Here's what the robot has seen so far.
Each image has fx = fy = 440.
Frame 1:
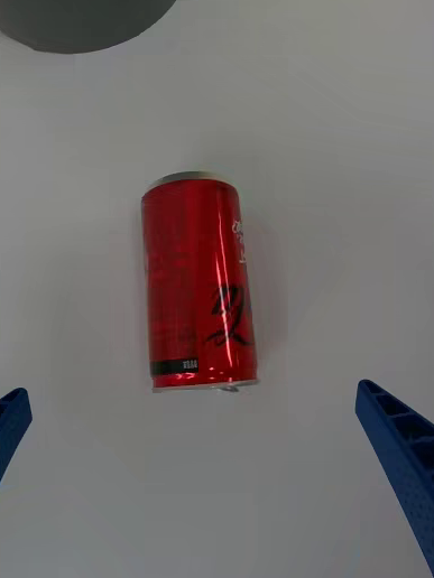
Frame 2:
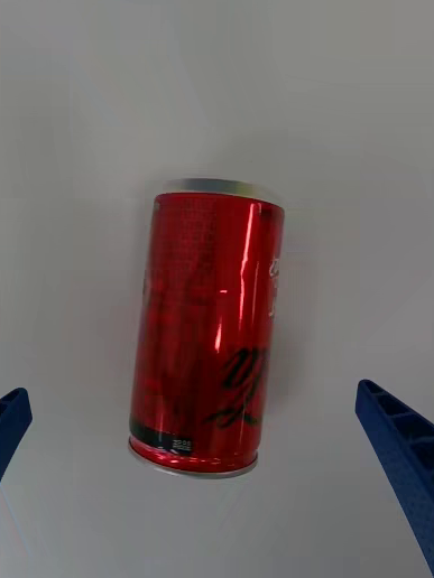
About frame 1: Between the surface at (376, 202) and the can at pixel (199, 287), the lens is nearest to the can at pixel (199, 287).
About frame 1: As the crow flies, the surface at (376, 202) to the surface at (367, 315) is seven centimetres.
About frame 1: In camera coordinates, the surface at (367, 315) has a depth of twenty-five centimetres.
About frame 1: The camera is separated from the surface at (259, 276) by twenty-five centimetres.
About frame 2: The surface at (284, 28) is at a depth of twenty centimetres.
